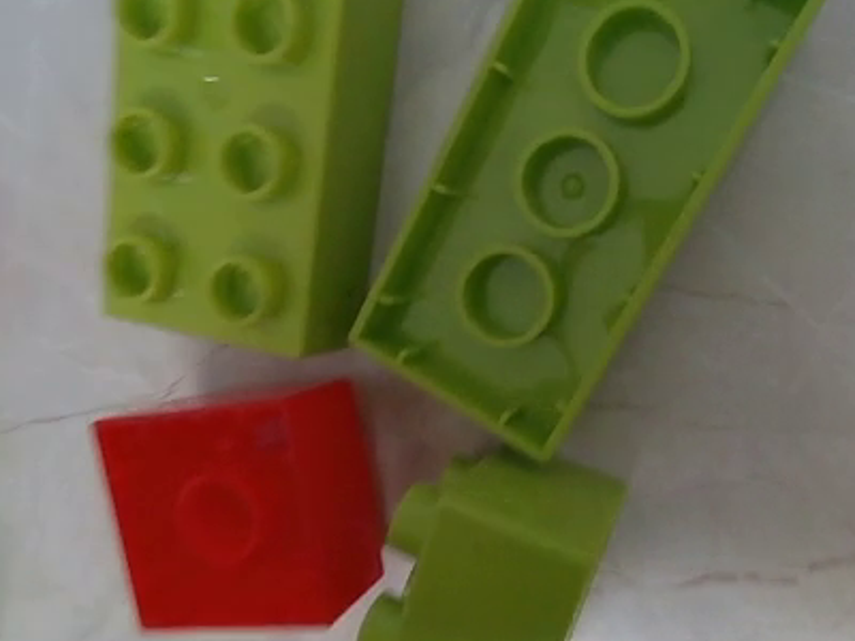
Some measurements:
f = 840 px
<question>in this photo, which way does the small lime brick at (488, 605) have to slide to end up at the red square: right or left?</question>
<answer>left</answer>
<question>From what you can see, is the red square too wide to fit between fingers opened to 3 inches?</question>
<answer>no</answer>
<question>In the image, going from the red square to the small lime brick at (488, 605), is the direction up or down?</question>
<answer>down</answer>
